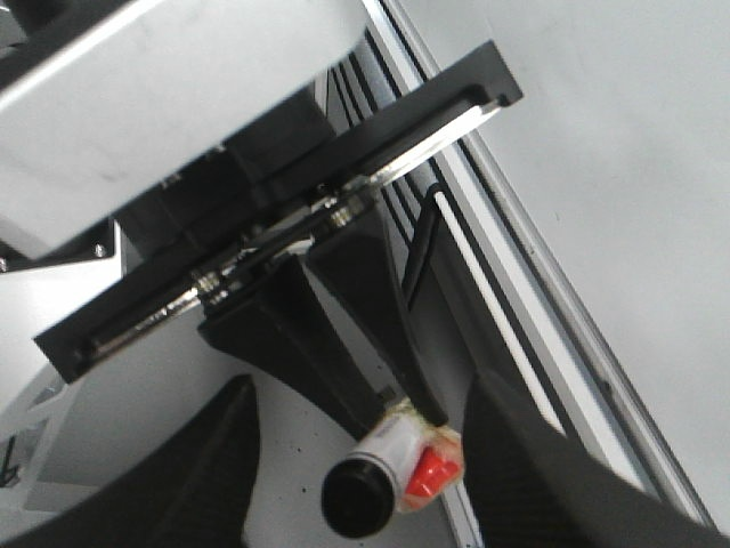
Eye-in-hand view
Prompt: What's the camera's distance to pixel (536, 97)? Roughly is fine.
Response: The camera is 37 cm from pixel (536, 97).

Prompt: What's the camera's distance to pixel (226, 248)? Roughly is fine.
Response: The camera is 15 cm from pixel (226, 248).

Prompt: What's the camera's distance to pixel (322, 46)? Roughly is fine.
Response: The camera is 9 cm from pixel (322, 46).

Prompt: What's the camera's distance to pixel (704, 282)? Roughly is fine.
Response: The camera is 27 cm from pixel (704, 282).

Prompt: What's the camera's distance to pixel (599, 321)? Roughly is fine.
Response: The camera is 35 cm from pixel (599, 321).

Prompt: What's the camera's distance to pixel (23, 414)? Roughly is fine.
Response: The camera is 45 cm from pixel (23, 414).

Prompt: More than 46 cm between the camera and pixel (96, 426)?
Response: yes

